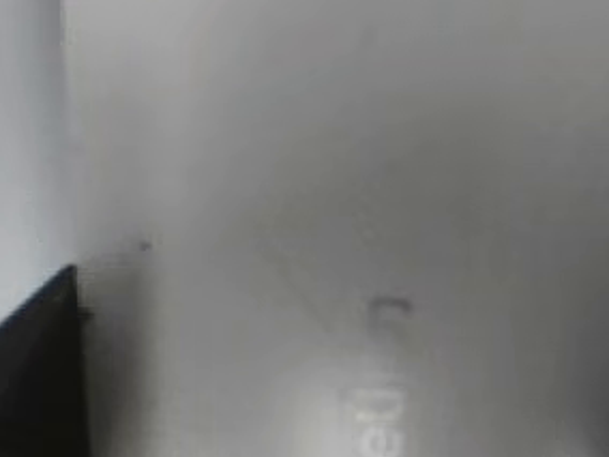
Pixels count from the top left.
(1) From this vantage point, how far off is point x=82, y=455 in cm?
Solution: 10.9 cm
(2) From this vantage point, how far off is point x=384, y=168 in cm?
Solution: 9.7 cm
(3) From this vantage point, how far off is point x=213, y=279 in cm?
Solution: 10.3 cm
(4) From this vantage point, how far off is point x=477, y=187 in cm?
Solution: 9.7 cm
